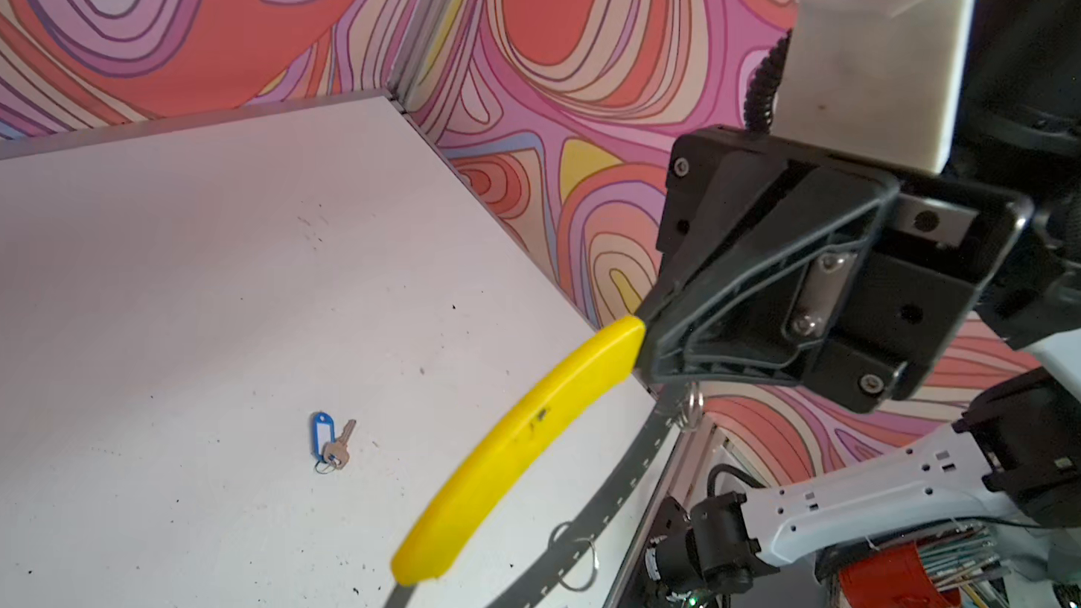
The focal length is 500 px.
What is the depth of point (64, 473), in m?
0.373
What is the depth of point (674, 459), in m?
0.752
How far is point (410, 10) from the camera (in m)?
0.784
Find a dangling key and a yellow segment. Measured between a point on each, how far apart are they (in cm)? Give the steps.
Dangling key: at (335, 451), depth ~ 48.6 cm
Yellow segment: at (593, 370), depth ~ 12.5 cm
Difference across the image ~ 18.8 cm
Depth difference = 48.6 - 12.5 = 36.1 cm
Total distance = sqrt(difference across the image**2 + depth difference**2) = sqrt(18.8**2 + 36.1**2) = 40.7 cm
